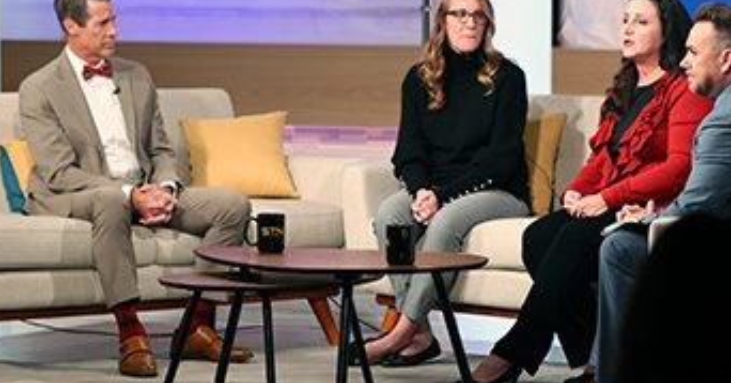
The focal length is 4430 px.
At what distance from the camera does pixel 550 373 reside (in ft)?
42.0

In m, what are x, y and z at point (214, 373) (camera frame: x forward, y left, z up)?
(12.38, 0.42, -0.51)

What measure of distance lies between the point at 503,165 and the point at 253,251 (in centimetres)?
120

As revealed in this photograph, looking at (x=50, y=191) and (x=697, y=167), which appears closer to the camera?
(x=697, y=167)

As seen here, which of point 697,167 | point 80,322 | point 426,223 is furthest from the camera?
point 80,322

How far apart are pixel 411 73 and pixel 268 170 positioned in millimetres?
978

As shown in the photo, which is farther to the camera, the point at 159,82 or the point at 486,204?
the point at 159,82

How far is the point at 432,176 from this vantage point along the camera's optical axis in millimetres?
13051

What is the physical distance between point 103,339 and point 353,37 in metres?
3.77

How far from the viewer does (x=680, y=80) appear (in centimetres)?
1175

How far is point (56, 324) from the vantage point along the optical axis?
15235mm

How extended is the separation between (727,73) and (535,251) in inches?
51.5

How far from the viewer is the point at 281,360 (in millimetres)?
13037

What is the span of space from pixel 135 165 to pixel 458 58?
40.4 inches

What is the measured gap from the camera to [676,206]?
11.0 m

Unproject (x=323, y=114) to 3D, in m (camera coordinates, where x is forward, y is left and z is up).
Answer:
(17.48, 0.16, 0.30)

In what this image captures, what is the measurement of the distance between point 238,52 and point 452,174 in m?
4.80

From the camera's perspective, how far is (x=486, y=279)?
40.7 feet

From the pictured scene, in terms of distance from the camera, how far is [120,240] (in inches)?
492

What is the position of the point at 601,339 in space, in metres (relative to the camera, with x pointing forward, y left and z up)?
(10.96, -0.58, -0.36)

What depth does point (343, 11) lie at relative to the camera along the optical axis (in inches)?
707

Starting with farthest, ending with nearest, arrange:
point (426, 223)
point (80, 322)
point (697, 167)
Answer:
1. point (80, 322)
2. point (426, 223)
3. point (697, 167)

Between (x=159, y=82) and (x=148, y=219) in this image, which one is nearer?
(x=148, y=219)
